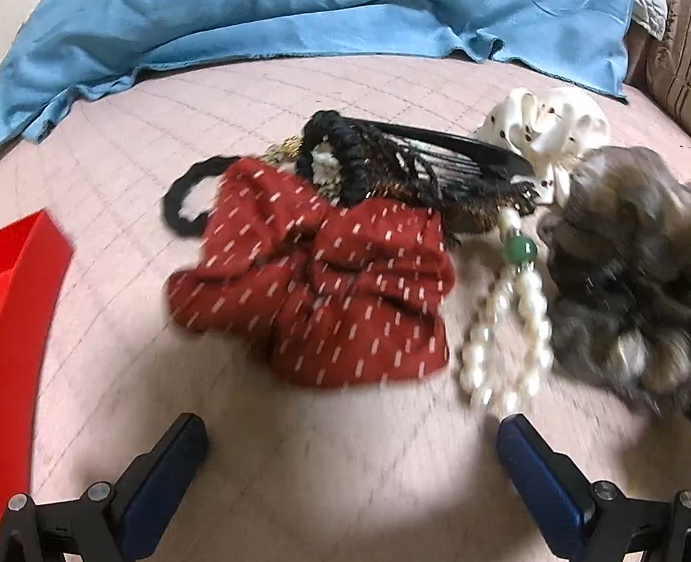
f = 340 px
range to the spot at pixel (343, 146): 0.122 m
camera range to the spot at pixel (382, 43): 0.308 m
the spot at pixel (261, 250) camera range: 0.102 m
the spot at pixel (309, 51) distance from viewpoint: 0.300 m
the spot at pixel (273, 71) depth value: 0.274 m
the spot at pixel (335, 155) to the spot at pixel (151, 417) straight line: 0.121 m
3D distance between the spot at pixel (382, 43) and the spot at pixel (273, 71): 0.127 m
